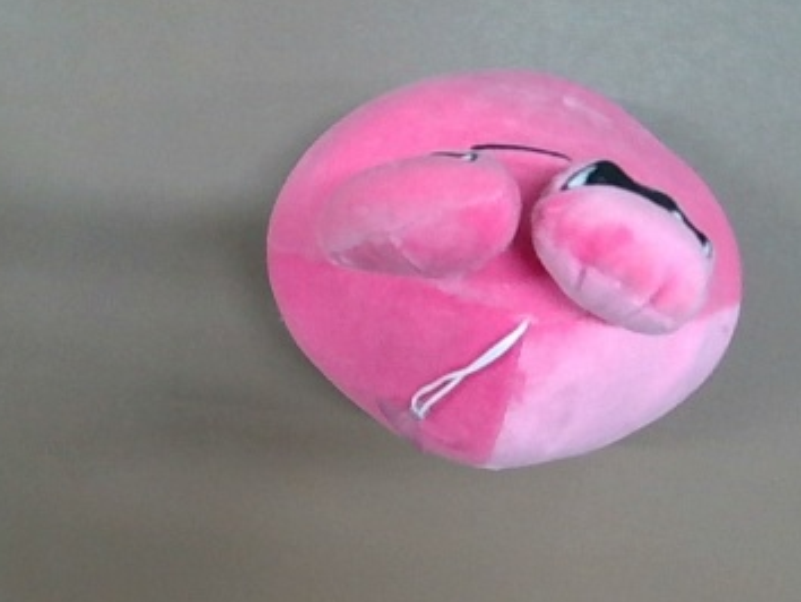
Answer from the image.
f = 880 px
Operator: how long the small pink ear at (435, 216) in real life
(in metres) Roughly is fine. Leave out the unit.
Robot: 0.06
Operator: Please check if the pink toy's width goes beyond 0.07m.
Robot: yep
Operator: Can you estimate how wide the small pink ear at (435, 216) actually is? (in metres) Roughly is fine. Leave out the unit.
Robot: 0.03
